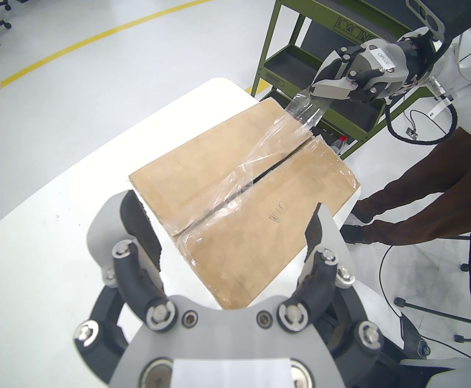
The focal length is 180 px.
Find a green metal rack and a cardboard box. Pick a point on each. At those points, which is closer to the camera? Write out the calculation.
Green metal rack: pixel (290, 70), depth ≈ 95.5 cm
Cardboard box: pixel (237, 233), depth ≈ 24.3 cm
Comparison: 24.3 < 95.5
Closer: cardboard box
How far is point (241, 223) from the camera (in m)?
0.249
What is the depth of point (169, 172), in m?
0.264
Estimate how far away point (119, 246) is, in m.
0.080
